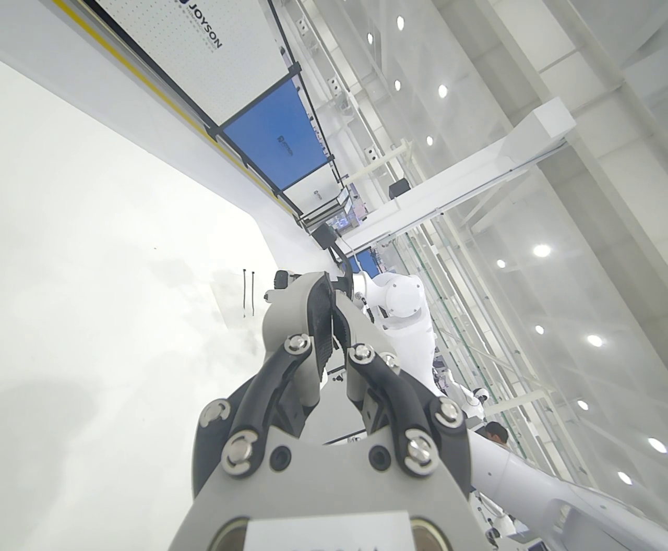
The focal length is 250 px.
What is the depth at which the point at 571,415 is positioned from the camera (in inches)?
153.85

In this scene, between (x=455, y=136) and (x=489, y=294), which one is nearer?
(x=455, y=136)

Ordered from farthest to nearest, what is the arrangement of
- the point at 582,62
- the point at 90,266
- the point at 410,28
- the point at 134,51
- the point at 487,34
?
the point at 410,28 > the point at 487,34 > the point at 582,62 > the point at 134,51 > the point at 90,266

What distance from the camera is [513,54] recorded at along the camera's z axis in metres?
2.354

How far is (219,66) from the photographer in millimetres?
1797

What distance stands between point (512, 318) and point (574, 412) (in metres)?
1.782

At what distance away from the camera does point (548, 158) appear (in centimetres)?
280.0

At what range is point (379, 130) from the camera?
15.670 feet

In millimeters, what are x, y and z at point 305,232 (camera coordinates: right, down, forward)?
(-434, -981, 3873)

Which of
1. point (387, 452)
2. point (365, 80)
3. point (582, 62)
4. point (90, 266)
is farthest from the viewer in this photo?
point (365, 80)

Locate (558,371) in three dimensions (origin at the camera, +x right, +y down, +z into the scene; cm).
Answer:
(381.8, 134.5, 389.2)

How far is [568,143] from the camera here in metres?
2.481

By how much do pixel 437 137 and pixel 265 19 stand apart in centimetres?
346.4

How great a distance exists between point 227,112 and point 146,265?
2495 millimetres

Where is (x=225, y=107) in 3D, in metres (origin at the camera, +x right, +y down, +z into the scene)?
(-0.951, -1.644, 2.070)

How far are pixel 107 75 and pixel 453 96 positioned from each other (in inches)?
162.51

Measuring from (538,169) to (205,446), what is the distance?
4297mm

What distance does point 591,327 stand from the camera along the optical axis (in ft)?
10.174

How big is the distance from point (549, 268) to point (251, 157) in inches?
168.88

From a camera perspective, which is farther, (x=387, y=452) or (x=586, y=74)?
(x=586, y=74)

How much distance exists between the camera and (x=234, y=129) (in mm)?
2268

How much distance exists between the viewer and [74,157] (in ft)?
0.973

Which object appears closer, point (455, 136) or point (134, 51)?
point (134, 51)
